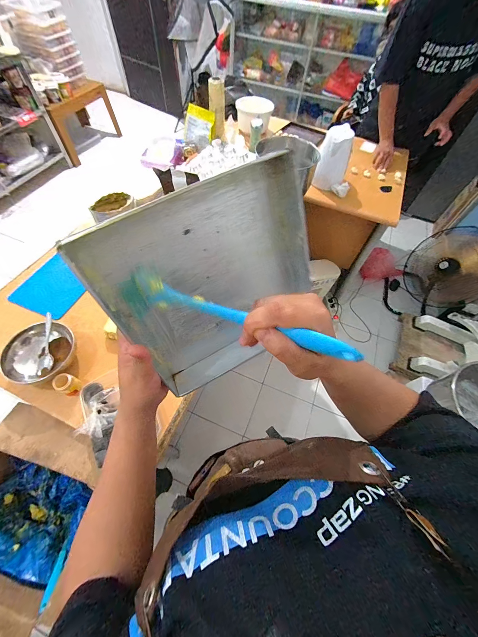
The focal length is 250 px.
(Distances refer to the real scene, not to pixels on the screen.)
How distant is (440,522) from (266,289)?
0.324 meters

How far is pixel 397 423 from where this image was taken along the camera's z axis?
1.102ft

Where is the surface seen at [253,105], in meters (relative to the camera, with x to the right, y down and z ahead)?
(0.077, -1.132, 1.311)

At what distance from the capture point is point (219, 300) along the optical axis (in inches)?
12.96

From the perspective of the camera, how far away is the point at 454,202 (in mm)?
1796

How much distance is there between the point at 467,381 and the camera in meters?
1.145

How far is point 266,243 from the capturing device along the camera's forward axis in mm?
320

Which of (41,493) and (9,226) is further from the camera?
(9,226)

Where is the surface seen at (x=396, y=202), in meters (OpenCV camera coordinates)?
(0.729, -0.538, 1.141)

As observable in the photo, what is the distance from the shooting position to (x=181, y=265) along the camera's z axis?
0.287 m

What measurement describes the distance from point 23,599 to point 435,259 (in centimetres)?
216.8

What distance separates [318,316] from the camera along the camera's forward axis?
20.1 cm

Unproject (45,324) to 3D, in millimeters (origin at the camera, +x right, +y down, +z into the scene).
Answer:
(-530, 16, 676)

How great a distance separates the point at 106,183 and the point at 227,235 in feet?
8.239

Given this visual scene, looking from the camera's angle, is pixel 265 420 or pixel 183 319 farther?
pixel 265 420

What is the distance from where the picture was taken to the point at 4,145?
1.851 meters

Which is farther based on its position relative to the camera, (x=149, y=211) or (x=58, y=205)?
(x=58, y=205)

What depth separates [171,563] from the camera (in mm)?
205

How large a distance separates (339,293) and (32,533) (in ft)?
5.616

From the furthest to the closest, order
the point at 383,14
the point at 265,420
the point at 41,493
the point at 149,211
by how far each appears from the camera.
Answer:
the point at 383,14 → the point at 265,420 → the point at 41,493 → the point at 149,211

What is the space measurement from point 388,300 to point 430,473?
1809 mm

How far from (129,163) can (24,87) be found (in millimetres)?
780

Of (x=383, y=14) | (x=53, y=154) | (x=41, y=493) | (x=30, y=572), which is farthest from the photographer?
(x=53, y=154)
